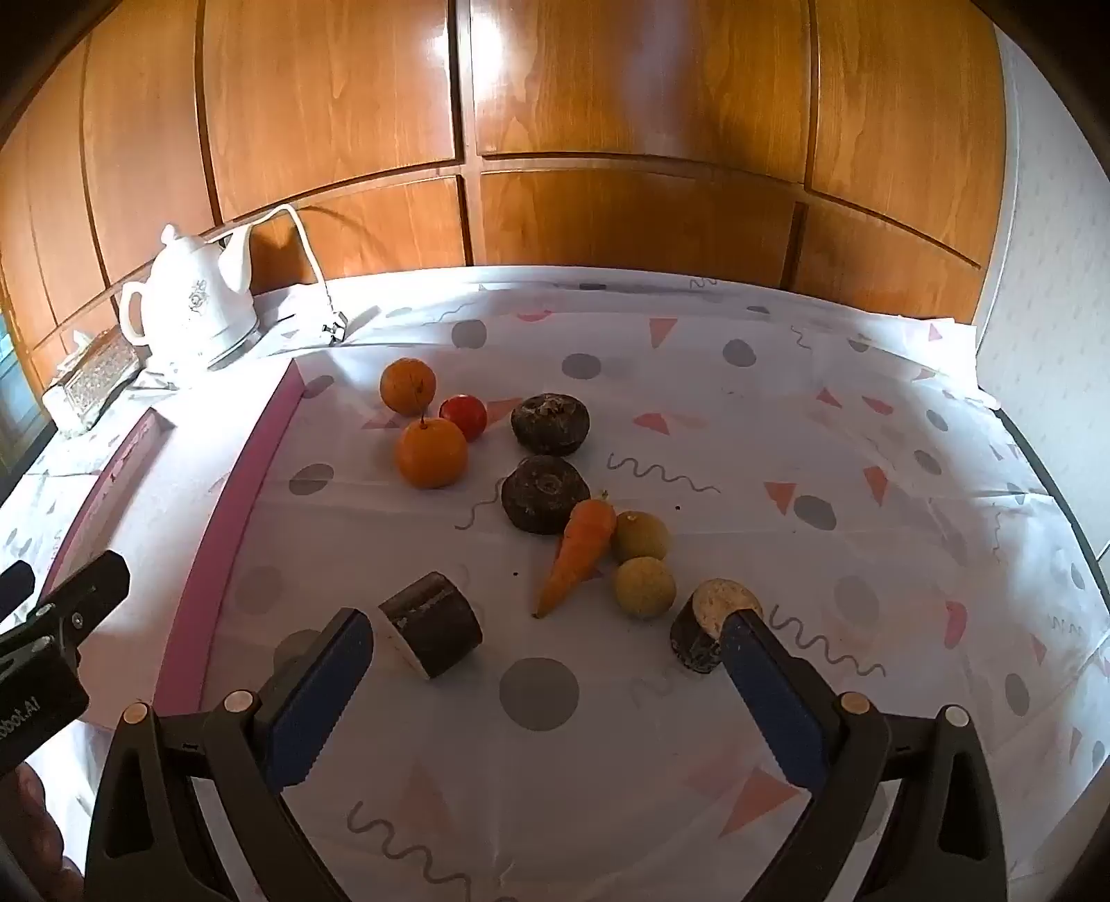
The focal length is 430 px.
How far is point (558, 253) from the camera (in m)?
0.443
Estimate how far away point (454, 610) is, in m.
0.146
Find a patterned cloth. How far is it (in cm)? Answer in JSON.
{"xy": [833, 431], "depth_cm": 27.4}
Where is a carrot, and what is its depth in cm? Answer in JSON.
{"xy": [580, 552], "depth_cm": 18.2}
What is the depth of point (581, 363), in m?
0.330
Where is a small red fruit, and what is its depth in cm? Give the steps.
Position in the image: (465, 415)
Endpoints: (447, 398), (484, 429)
Apparent size = √((484 - 447)² + (429 - 398)²) = 48 px
True size ≈ 3.1 cm
Depth = focal length × true size / apparent size = 430 × 3.1 / 48 = 27.8 cm
